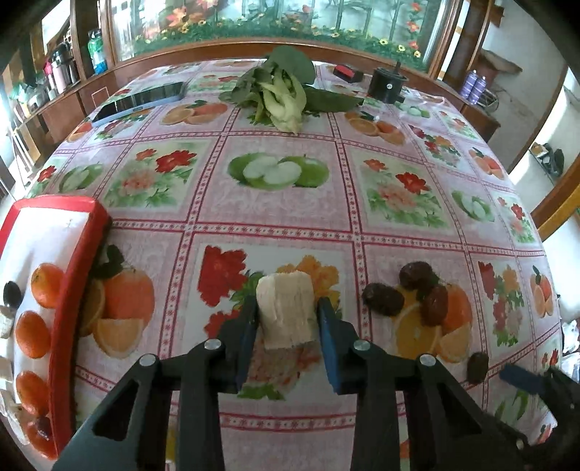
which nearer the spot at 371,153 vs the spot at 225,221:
The spot at 225,221.
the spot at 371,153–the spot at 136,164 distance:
0.24 metres.
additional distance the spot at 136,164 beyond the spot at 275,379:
0.07 metres.
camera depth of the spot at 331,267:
0.14 metres.
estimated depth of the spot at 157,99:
0.24 metres.
